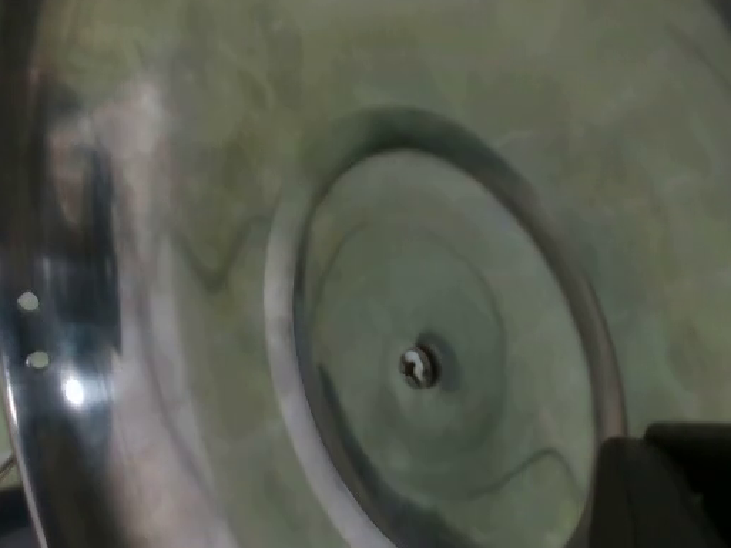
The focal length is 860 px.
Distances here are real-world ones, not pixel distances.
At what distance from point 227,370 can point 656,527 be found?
17.0 cm

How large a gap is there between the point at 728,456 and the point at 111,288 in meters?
0.176

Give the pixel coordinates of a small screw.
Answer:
(419, 366)

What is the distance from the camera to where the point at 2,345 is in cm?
22.9

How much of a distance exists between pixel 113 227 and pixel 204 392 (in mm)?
52

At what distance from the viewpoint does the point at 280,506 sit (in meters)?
0.233

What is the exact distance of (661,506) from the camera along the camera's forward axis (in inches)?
3.58

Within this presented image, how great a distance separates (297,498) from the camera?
0.233 m

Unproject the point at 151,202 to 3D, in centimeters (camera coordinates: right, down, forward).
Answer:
(-5.6, -1.9, 22.7)

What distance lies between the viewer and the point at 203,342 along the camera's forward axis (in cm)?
24.1

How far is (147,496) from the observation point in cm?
23.6

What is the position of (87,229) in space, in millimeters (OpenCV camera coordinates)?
(-74, -12, 229)

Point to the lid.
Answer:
(388,291)

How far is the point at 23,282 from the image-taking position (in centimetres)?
22.9

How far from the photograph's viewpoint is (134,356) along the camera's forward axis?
0.240 m

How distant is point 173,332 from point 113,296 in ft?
0.062
